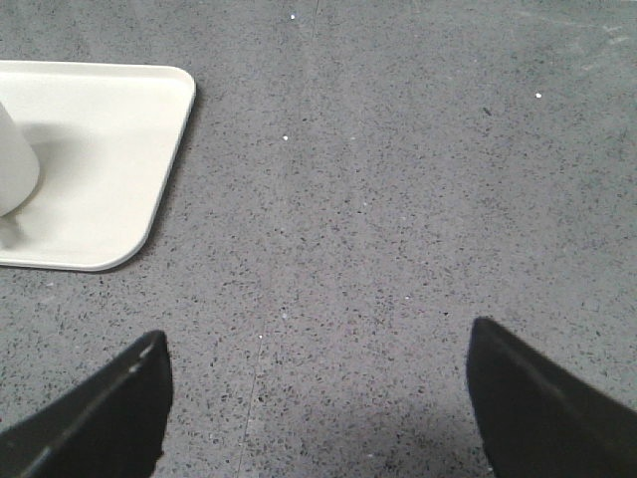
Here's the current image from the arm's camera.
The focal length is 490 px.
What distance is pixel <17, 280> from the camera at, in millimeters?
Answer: about 345 millimeters
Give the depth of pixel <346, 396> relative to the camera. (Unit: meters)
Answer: about 0.294 meters
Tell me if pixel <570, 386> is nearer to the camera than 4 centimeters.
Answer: no
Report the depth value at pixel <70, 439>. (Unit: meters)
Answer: about 0.073 meters
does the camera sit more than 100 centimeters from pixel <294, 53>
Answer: no
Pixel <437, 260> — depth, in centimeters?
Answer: about 34.7 centimeters
